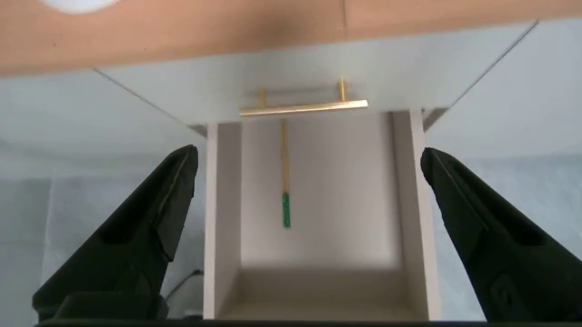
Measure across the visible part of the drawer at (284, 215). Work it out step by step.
True span ≈ 35.5 cm
Endpoints: (206, 215), (431, 215)
Apparent span = 431 − 206 = 225 px
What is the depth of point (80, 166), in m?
0.784
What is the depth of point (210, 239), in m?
0.489
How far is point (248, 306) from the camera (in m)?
0.565
